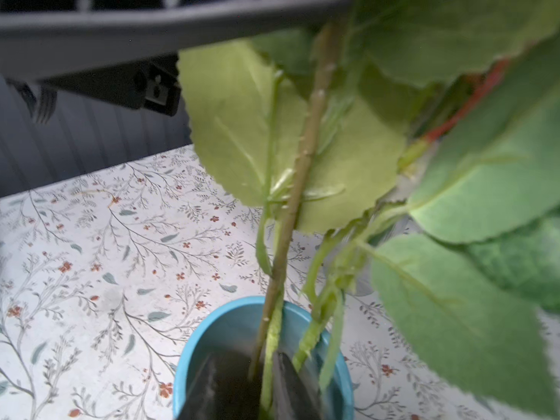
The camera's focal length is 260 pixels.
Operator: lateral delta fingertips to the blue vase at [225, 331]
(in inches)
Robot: 0.4 to the left
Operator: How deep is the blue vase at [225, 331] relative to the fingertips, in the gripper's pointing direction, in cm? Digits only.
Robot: 2.8
